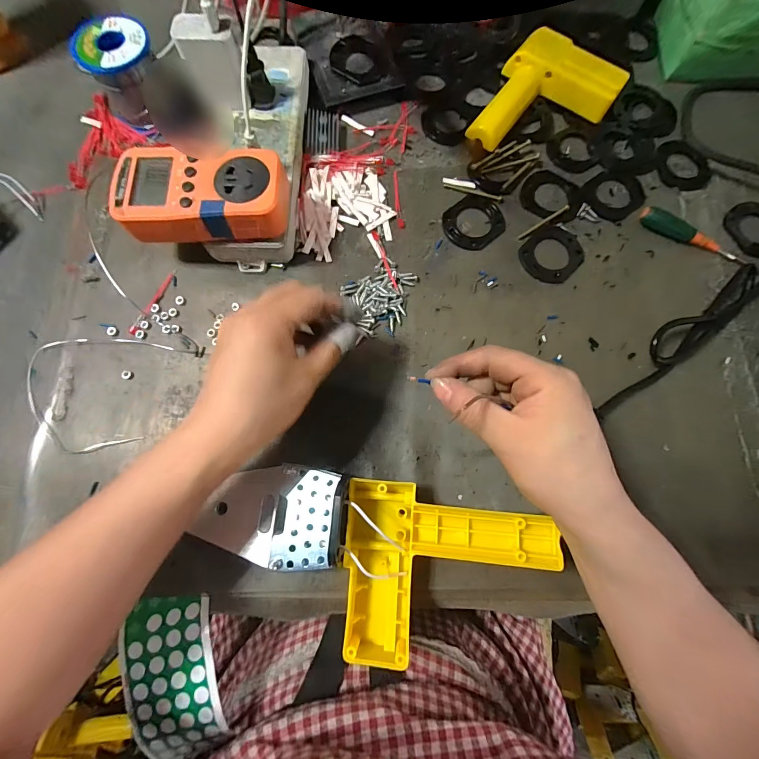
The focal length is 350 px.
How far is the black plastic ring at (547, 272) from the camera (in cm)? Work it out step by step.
Edges: (571, 233), (530, 276)
Real size ≈ 5.5 cm
Size in the image = √((571 − 530)² + (276 − 233)²) = 59 px
Distance = focal length × real size ÷ size in the image = 350 × 5.5 ÷ 59 = 32.6 cm
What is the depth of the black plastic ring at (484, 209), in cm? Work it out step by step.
Edges: (450, 241), (497, 203)
Real size ≈ 5.8 cm
Size in the image = √((497 − 450)² + (241 − 203)²) = 60 px
Distance = focal length × real size ÷ size in the image = 350 × 5.8 ÷ 60 = 33.8 cm
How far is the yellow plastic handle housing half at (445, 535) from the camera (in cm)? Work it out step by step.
Edges: (341, 564), (563, 564)
Real size ≈ 15.5 cm
Size in the image = 563 − 341 = 222 px
Distance = focal length × real size ÷ size in the image = 350 × 15.5 ÷ 222 = 24.4 cm
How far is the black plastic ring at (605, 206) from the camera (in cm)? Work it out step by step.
Edges: (591, 209), (636, 177)
Real size ≈ 5.5 cm
Size in the image = √((636 − 591)² + (209 − 177)²) = 55 px
Distance = focal length × real size ÷ size in the image = 350 × 5.5 ÷ 55 = 35.0 cm
